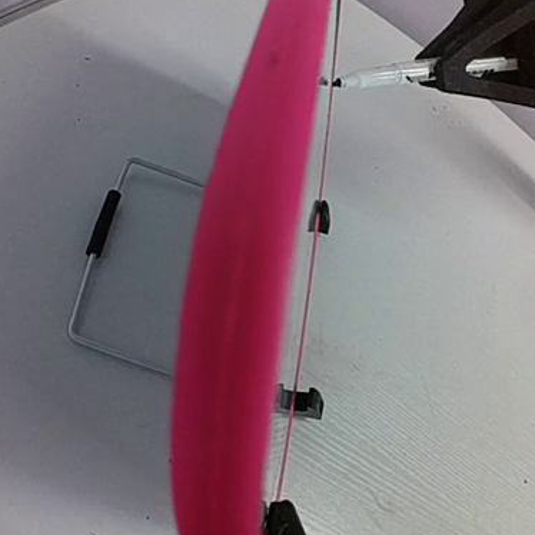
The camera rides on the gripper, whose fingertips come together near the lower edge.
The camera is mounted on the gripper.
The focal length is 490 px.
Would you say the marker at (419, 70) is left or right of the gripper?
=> right
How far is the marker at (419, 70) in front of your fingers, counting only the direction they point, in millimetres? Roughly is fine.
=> 158 millimetres
